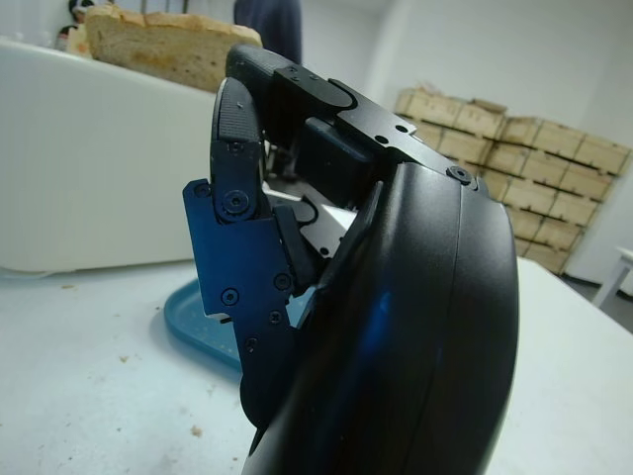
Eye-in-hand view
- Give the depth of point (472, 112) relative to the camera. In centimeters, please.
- 323.1 centimeters
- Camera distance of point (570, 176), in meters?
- 3.118 meters
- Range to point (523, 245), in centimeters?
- 352.3 centimeters
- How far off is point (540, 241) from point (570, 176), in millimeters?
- 795 millimeters
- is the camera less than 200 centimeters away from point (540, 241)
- no
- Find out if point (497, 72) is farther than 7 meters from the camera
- no
